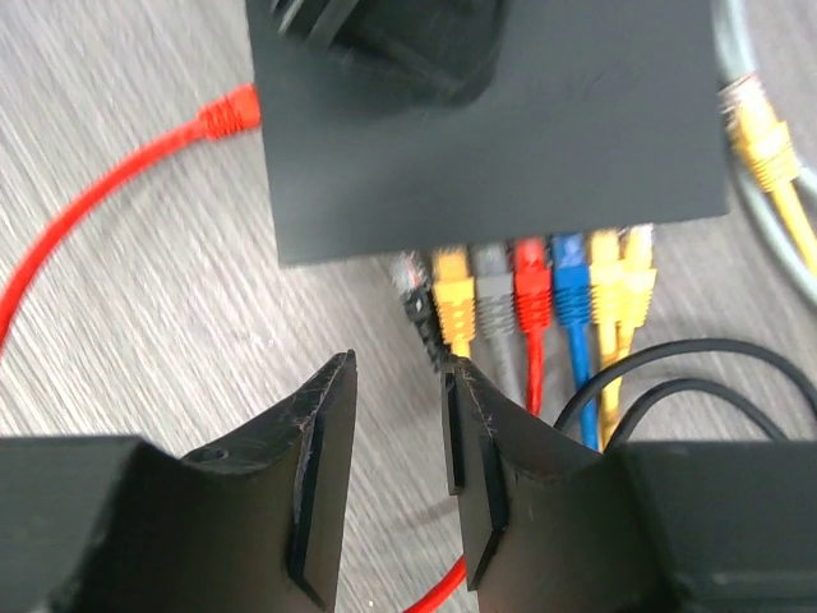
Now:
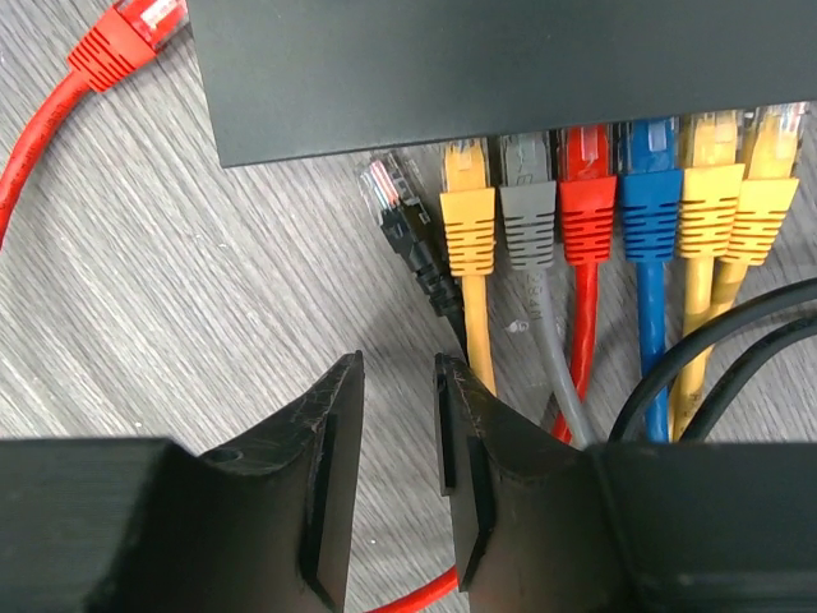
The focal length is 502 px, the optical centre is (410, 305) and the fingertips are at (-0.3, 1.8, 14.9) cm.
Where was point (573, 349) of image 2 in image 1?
[527, 394]
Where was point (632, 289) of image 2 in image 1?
[565, 345]
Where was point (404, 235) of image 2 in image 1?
[421, 309]
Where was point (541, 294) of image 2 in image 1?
[506, 354]
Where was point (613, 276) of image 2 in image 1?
[550, 339]
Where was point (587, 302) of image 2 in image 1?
[536, 357]
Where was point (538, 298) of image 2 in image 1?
[504, 357]
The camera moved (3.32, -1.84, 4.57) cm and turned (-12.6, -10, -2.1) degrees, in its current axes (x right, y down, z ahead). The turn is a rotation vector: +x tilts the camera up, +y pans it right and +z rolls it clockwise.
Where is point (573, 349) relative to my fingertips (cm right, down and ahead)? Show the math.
Match in image 1: (527, 394)
Lens distortion: small
Without the rotation = (527, 394) rotated by (12.6, 10, 2.1) degrees = (620, 290)
Disparity in y = 290 - 349 = -59 px
Pixels from centre = 290 - 305 = -15 px
Depth = (focal length · move down - pixels from centre · move ahead) / disparity = (502 · (-1.84) - (-15) · 4.57) / (-59) = (-923.68 - (-68.55)) / (-59) = -855.13 / (-59) = 14.5 cm
Right of the camera = (x - centre x) · depth / focal length = (573 - 410) · 14.5 / 502 = 4.7 cm
Down from the camera = (y - centre y) · depth / focal length = (349 - 305) · 14.5 / 502 = 1.3 cm
From the fingertips = (right, down, depth) - fingertips = (4.7, 1.3, 14.5) - (-0.3, 1.8, 14.9) = (5.0, -0.5, -0.4) cm
Is that point where the fingertips would close? no
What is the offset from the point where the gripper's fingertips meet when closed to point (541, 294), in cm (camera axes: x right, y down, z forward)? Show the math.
Match in image 1: (506, 354)
Lens distortion: small
Without the rotation = (506, 354) rotated by (12.6, 10, 2.1) degrees = (602, 248)
Disparity in x = 602 - 541 = 61 px
Pixels from centre = 602 - 410 = 192 px
Depth = (focal length · move right - pixels from centre · move ahead) / disparity = (502 · 3.32 - 192 · 4.57) / 61 = (1666.64 - 877.44) / 61 = 789.2 / 61 = 12.9 cm
Right of the camera = (x - centre x) · depth / focal length = (541 - 410) · 12.9 / 502 = 3.4 cm
Down from the camera = (y - centre y) · depth / focal length = (294 - 305) · 12.9 / 502 = -0.3 cm
From the fingertips = (right, down, depth) - fingertips = (3.4, -0.3, 12.9) - (-0.3, 1.8, 14.9) = (3.7, -2.1, -2.0) cm
Is that point where the fingertips would close? no
